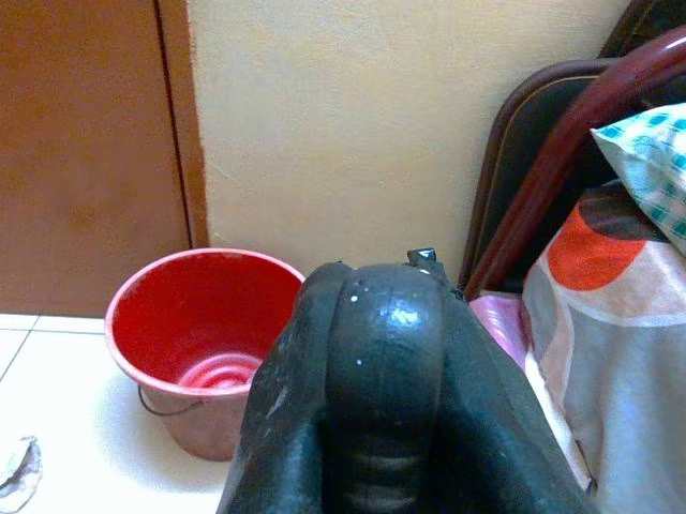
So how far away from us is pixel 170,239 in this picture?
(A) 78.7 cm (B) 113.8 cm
A
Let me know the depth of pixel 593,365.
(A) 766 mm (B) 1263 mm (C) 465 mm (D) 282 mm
C
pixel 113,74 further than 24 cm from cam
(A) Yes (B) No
A
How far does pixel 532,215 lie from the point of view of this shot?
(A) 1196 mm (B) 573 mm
B
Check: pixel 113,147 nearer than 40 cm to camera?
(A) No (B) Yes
A
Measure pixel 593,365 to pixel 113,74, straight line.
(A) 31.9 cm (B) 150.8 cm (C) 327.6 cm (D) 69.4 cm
D
